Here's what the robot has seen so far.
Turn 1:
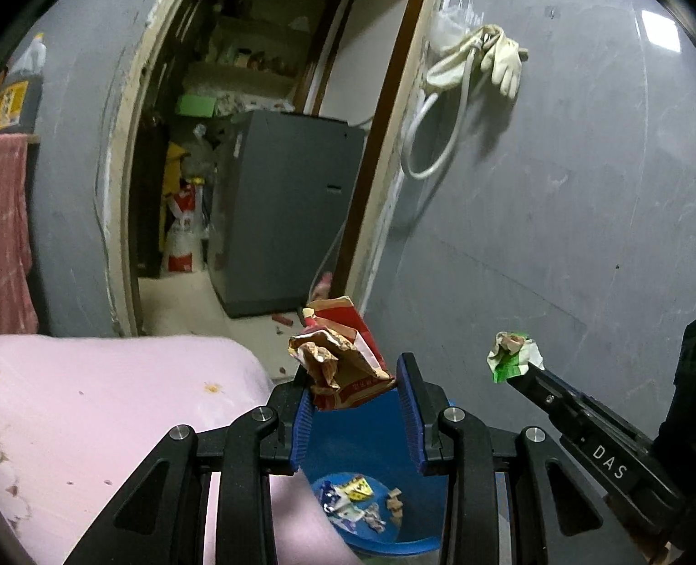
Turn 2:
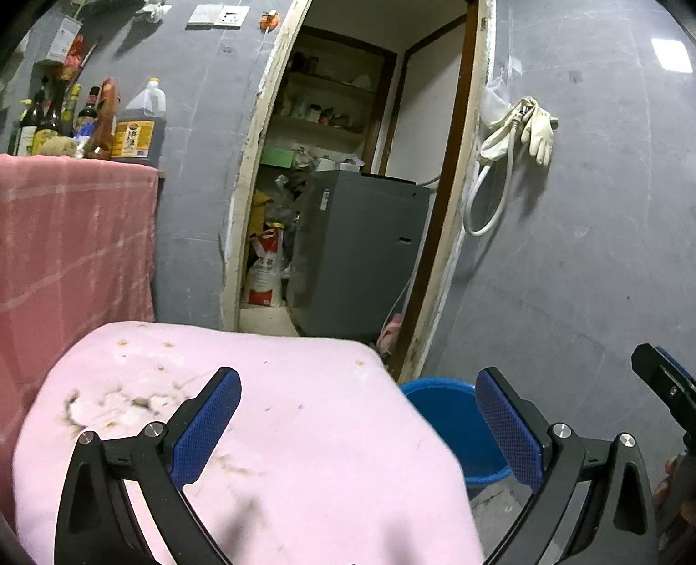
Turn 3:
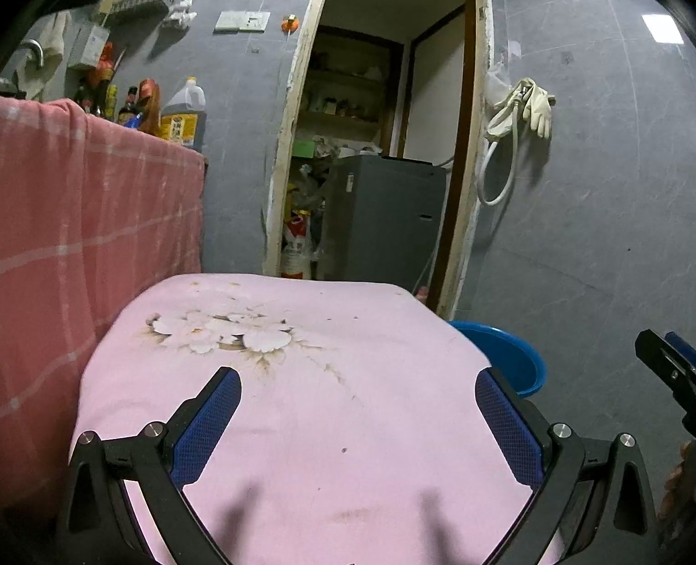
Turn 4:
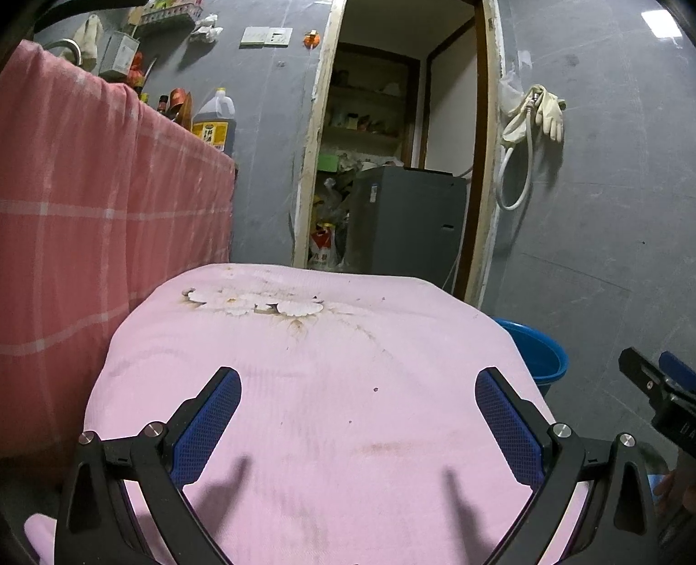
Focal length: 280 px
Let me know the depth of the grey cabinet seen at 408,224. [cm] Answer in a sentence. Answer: I'd say 133 cm.
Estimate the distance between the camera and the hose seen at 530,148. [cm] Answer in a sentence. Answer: It's 78 cm away.
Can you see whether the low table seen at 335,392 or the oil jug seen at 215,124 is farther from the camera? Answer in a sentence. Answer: The oil jug is further away.
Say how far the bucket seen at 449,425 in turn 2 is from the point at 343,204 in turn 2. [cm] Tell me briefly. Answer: Close to 92 cm.
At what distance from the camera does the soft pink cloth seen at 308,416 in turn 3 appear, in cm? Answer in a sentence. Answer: It's about 19 cm away.
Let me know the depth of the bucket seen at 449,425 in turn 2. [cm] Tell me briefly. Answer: About 53 cm.
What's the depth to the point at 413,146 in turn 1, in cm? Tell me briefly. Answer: 72 cm or so.
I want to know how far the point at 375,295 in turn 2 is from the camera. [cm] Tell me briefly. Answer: Close to 136 cm.
